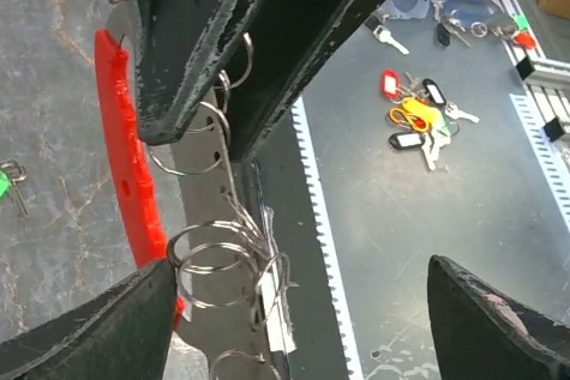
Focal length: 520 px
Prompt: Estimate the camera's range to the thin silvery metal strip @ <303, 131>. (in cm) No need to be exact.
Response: 55

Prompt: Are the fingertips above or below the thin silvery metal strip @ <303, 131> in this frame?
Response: below

